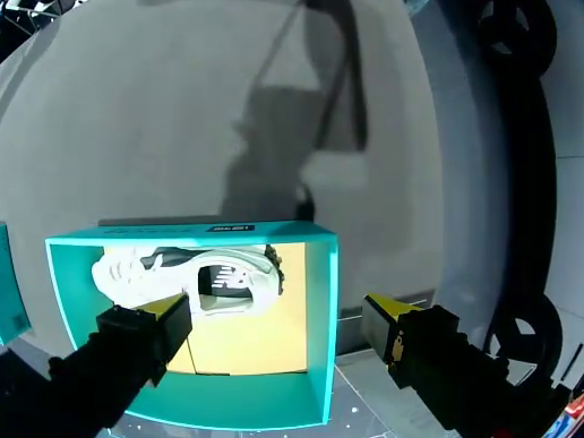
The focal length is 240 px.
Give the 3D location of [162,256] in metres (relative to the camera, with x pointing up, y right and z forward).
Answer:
(-0.049, -0.164, 0.271)

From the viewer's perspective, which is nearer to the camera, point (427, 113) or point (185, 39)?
point (185, 39)

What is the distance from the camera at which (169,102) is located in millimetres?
320

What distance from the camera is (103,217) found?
323mm

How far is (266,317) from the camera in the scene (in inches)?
14.65

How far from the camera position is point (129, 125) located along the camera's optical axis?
1.030 ft

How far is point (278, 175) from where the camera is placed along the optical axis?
35.6cm

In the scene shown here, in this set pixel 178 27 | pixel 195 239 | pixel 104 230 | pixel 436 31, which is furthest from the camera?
pixel 436 31

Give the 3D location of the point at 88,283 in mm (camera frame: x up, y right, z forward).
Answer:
(-109, -329, 275)

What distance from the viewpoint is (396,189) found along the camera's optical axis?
1.259ft

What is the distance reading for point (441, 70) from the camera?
37.6 cm

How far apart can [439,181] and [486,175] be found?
170 mm

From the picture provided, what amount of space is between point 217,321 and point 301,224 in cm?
21.9

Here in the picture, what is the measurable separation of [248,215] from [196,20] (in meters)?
0.383

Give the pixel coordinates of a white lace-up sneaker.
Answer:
(188,277)

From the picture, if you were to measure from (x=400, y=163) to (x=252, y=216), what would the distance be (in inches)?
10.43

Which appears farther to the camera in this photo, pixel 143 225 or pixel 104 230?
pixel 143 225

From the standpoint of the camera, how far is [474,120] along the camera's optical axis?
399 millimetres
